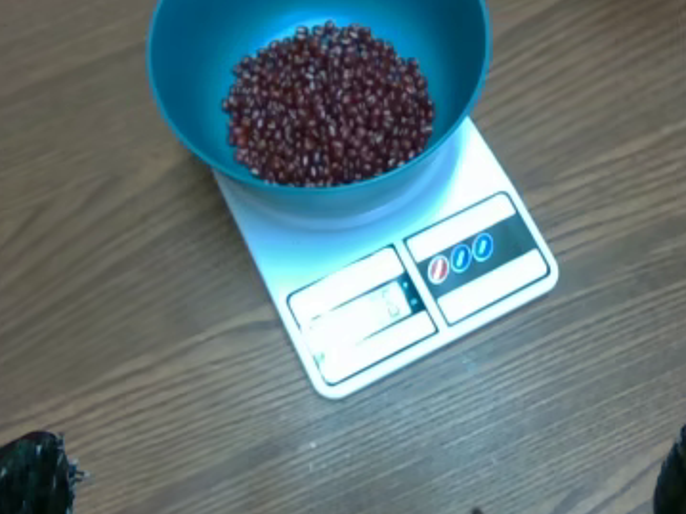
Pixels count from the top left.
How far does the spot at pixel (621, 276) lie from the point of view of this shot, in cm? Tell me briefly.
35.8 cm from the camera.
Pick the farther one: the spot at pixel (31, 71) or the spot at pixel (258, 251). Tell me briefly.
The spot at pixel (31, 71), it's more distant.
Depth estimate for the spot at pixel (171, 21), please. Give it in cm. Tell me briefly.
The spot at pixel (171, 21) sits about 31.8 cm away.
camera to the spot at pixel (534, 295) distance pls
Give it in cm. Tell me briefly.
About 34.4 cm from the camera.
